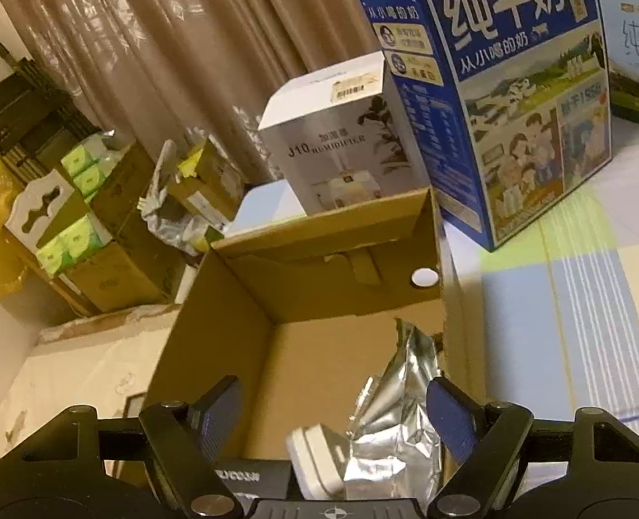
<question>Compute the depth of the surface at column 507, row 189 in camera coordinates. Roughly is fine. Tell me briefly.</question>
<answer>Somewhere near 368 mm.</answer>
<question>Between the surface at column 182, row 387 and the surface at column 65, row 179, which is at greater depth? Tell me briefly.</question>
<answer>The surface at column 65, row 179 sits farther back.</answer>
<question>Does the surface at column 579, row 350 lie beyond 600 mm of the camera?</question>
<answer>no</answer>
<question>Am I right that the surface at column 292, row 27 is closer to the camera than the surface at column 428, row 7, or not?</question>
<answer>no</answer>
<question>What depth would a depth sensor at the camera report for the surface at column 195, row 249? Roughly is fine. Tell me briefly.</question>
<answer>Roughly 1124 mm from the viewpoint.</answer>
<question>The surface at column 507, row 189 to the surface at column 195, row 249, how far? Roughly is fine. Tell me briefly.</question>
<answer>They're about 920 mm apart.</answer>
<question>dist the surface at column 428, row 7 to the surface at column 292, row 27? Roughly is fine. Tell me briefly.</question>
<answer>I get 1153 mm.</answer>
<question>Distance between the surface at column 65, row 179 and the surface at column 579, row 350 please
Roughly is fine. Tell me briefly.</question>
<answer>1576 mm or so.</answer>
